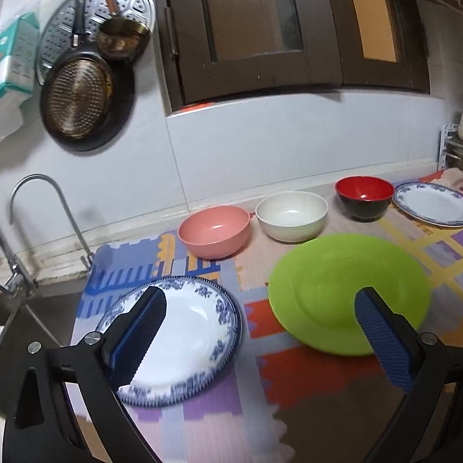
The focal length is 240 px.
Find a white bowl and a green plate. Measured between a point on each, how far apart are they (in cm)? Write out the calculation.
White bowl: pixel (292, 215), depth ≈ 47.2 cm
Green plate: pixel (348, 291), depth ≈ 29.8 cm
Difference in the image plane ≈ 11.9 cm
Depth difference = 47.2 - 29.8 = 17.4 cm
Total distance = sqrt(difference in the image plane^2 + depth difference^2) = sqrt(11.9^2 + 17.4^2) = 21.1 cm
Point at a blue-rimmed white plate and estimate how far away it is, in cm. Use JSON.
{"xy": [180, 342], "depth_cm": 26.1}
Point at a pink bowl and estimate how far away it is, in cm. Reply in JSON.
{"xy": [214, 231], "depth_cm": 45.8}
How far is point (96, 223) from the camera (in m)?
0.461
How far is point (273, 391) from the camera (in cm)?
19.8
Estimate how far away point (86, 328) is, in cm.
28.4
